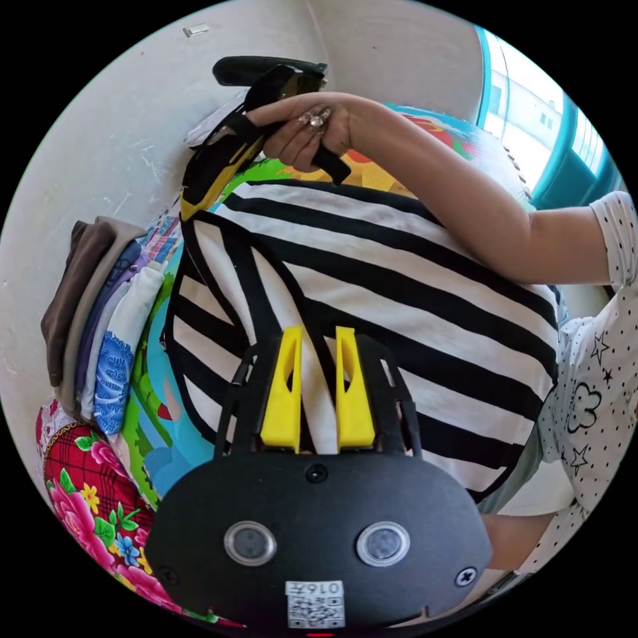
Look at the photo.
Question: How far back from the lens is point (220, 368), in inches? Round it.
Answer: 9 inches

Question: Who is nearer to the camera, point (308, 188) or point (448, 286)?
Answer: point (448, 286)

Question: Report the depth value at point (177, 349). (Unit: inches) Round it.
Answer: 9 inches

